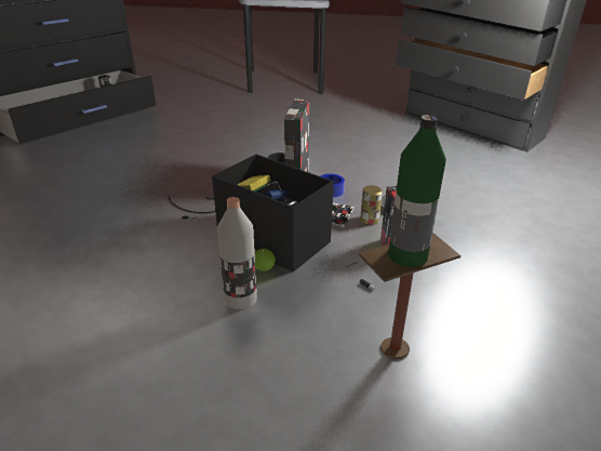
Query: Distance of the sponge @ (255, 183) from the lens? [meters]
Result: Looks like 1.61 m.
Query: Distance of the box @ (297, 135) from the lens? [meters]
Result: Looks like 1.80 m.
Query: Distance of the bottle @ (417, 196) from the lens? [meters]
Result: Looks like 1.00 m.
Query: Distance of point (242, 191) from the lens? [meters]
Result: Looks like 1.53 m.
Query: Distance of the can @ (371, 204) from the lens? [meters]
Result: Looks like 1.73 m.
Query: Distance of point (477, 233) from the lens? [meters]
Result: Looks like 1.74 m.
